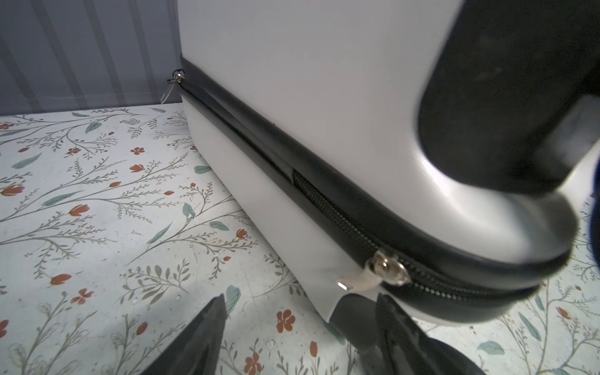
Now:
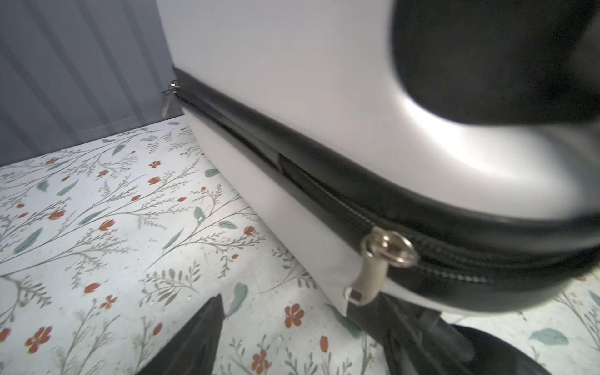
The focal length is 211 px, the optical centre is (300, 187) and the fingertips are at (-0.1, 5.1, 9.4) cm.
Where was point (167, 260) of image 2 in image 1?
[152, 256]
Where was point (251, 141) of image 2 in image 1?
[264, 150]
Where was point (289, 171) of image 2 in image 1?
[303, 187]
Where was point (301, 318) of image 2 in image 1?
[292, 324]
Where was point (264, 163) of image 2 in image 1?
[276, 173]
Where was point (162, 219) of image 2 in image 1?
[146, 212]
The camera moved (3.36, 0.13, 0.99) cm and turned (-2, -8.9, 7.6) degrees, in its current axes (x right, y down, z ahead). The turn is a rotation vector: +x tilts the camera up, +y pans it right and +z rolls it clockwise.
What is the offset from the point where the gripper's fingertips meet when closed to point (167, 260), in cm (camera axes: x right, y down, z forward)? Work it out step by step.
Match in image 1: (152, 256)
Lens distortion: small
Corrected for the turn = (152, 256) rotated by (2, 8.9, -7.6) degrees = (206, 258)
Parallax in x = 206 - 167 = 39 px
Pixels from centre = 206 - 300 = -94 px
Depth = (focal length * move right - pixels from centre * move ahead) / parallax = (211 * 3.36 - (-94) * 0.99) / 39 = (708.96 - (-93.06)) / 39 = 802.02 / 39 = 20.6 cm
Right of the camera: about -13.1 cm
Down from the camera: about 6.7 cm
Offset = (right, down, depth) - fingertips = (-13.1, 6.7, 20.6) - (-0.1, 5.1, 9.4) = (-13.0, 1.6, 11.2) cm
Is that point where the fingertips would close? no
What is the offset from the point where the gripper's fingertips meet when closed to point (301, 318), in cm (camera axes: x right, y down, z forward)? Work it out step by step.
Match in image 1: (292, 324)
Lens distortion: small
Corrected for the turn = (292, 324) rotated by (2, 8.9, -7.6) degrees = (342, 313)
Parallax in x = 342 - 301 = 41 px
Pixels from centre = 342 - 300 = 42 px
Depth = (focal length * move right - pixels from centre * move ahead) / parallax = (211 * 3.36 - 42 * 0.99) / 41 = (708.96 - 41.58) / 41 = 667.38 / 41 = 16.3 cm
Right of the camera: about 0.1 cm
Down from the camera: about 9.5 cm
Offset = (right, down, depth) - fingertips = (0.1, 9.5, 16.3) - (-0.1, 5.1, 9.4) = (0.2, 4.4, 6.9) cm
Is that point where the fingertips would close? no
